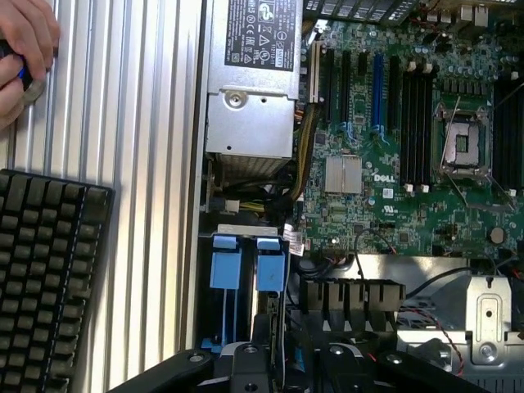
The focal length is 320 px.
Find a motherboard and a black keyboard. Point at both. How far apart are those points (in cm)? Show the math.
Motherboard: at (419, 141), depth: about 39.1 cm
Black keyboard: at (53, 219), depth: about 34.0 cm
Difference across the image: about 42.4 cm
Depth difference = 39.1 - 34.0 = 5.1 cm
Straight-line distance = sqrt(difference across the image^2 + depth difference^2) = sqrt(42.4^2 + 5.1^2) = 42.7 cm
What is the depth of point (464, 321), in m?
0.310
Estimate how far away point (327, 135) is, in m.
0.384
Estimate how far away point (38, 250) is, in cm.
33.8
